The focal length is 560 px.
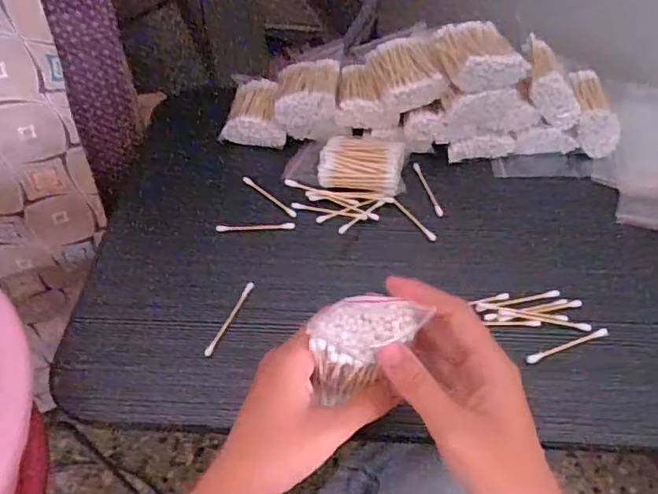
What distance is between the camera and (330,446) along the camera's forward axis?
314mm

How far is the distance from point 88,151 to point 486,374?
0.417 meters

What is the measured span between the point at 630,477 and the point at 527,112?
60.8 centimetres

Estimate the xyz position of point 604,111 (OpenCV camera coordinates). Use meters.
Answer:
(0.254, -0.125, 0.515)

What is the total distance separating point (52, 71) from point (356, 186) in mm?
274

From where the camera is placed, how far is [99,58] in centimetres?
48.7

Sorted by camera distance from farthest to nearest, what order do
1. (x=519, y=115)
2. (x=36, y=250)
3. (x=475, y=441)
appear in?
1. (x=36, y=250)
2. (x=519, y=115)
3. (x=475, y=441)

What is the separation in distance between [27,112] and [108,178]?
93 mm

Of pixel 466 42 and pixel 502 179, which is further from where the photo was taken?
pixel 502 179

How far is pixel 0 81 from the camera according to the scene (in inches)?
18.11

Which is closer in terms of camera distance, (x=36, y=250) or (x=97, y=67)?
(x=97, y=67)

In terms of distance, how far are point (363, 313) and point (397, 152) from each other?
231 millimetres

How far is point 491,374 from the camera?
11.51 inches

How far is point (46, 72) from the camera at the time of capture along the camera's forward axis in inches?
18.35

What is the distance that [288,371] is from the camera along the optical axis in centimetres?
32.4

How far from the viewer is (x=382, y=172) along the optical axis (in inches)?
19.63

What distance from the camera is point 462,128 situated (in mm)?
517

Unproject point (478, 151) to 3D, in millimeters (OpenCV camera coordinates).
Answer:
(144, -92, 538)

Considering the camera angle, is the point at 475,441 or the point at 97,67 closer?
the point at 475,441

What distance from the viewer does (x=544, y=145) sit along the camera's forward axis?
54.7 cm

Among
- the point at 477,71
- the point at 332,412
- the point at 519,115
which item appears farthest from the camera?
the point at 519,115

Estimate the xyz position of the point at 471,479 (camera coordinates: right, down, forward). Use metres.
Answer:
(0.068, 0.111, 0.267)

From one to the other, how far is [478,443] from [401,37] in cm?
38.8
